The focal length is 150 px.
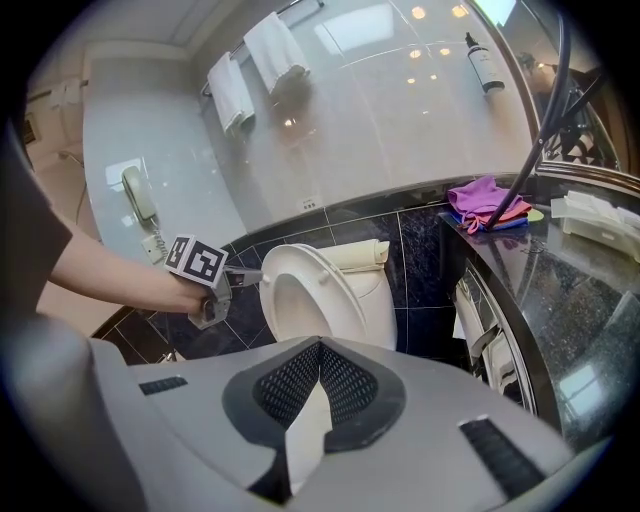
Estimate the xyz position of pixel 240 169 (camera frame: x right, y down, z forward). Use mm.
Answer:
(-349, -402, 552)

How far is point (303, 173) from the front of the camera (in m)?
0.469

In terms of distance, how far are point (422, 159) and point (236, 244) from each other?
2.632 ft

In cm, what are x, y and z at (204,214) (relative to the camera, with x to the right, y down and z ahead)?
(-50.8, -20.6, 54.8)

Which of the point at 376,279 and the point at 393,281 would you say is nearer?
the point at 376,279

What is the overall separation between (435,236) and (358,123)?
404 mm

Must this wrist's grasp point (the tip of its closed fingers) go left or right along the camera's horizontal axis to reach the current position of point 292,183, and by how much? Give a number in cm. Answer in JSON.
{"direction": "left", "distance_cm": 9.5}

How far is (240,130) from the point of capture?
1.492 ft

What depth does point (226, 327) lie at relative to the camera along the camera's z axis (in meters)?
0.591

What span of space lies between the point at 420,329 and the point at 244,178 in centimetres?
105.2

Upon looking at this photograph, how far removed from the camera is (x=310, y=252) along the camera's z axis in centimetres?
37.4

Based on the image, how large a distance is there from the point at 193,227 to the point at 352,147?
66.0cm

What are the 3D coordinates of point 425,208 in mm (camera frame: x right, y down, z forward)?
(306, -156, 376)

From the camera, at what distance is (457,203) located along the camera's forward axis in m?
0.283

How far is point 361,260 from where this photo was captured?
44.1 centimetres

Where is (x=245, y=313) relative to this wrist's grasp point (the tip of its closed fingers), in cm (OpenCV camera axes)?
(-36.9, 20.6, 58.1)

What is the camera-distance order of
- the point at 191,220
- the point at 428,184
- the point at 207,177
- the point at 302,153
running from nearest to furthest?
the point at 428,184, the point at 302,153, the point at 191,220, the point at 207,177

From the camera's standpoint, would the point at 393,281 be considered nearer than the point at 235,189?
Yes

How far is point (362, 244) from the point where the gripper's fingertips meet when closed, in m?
0.393

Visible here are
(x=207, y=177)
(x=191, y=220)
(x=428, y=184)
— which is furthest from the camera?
(x=207, y=177)

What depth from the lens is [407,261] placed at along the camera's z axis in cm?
48.0

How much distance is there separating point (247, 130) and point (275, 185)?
263 mm

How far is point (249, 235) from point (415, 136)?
0.787 metres

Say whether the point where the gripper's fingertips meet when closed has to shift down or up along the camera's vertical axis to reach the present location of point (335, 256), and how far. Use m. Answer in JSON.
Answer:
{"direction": "up", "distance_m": 0.070}

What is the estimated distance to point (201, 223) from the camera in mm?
538

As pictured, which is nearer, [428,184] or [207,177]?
[428,184]

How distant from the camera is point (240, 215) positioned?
2.272 ft
